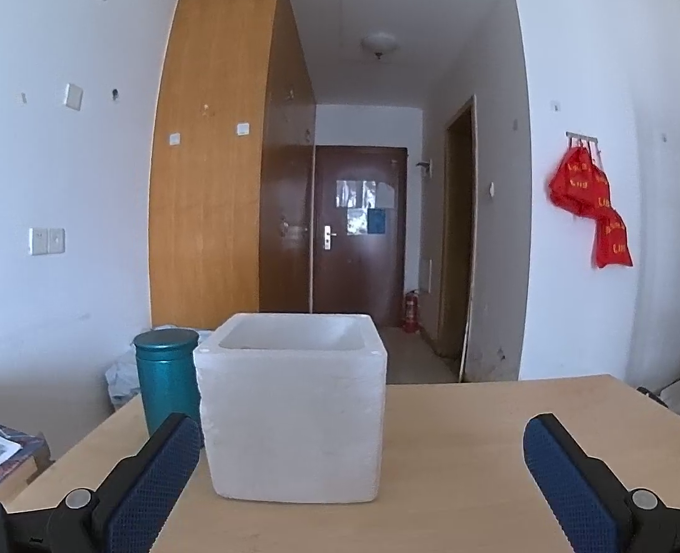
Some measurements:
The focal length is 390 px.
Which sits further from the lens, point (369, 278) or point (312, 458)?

Between point (369, 278) and point (312, 458), the one that lies farther from the camera is point (369, 278).

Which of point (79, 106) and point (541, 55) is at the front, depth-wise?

Comparing point (79, 106) with point (541, 55), the nearer to the camera is point (79, 106).

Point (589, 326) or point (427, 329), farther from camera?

In this photo, of point (589, 326) and point (427, 329), the more distant one is point (427, 329).

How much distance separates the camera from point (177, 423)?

The distance from the camera to point (177, 423) is 0.3 feet.

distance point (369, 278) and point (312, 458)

Measured in 3D, the distance from point (369, 278) to point (312, 458) is 12.8 feet.

